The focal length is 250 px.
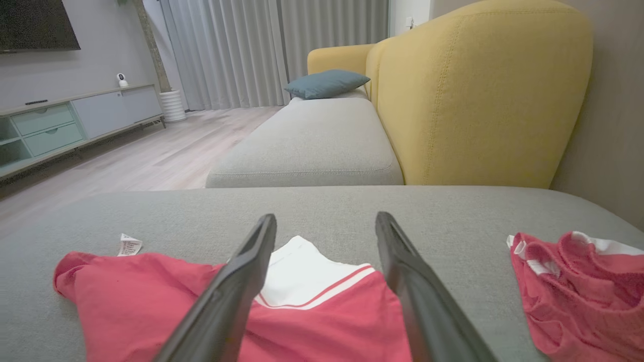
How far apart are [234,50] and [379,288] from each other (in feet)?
13.627

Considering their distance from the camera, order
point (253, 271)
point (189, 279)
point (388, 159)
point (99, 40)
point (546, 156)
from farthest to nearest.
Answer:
point (99, 40), point (388, 159), point (546, 156), point (189, 279), point (253, 271)

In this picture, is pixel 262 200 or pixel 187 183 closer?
pixel 262 200

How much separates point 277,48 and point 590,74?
368.0cm

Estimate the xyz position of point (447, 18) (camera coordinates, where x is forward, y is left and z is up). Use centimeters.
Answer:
(50.1, -26.1, 38.2)

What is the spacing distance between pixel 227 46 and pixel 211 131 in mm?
1689

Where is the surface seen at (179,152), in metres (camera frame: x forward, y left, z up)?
(2.063, 1.195, 0.414)

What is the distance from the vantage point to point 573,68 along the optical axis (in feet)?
1.409

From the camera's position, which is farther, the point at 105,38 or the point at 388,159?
the point at 105,38

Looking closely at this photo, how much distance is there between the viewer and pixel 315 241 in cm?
32.6

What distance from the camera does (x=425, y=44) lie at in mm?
561

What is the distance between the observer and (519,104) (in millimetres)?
466

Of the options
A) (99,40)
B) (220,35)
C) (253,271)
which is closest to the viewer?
(253,271)

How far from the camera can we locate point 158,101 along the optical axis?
2.831 m

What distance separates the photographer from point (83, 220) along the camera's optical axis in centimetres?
43.8

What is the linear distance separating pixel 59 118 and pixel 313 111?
210.2 cm

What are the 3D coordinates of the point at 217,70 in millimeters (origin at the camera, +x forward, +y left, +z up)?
(3625, 1548, 1946)

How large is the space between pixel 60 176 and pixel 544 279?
2697 mm

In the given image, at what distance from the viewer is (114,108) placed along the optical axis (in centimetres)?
228.8

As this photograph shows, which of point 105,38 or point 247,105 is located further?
point 247,105

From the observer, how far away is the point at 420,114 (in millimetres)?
557

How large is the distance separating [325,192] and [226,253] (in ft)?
0.686

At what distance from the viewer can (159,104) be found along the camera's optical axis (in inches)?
112.70
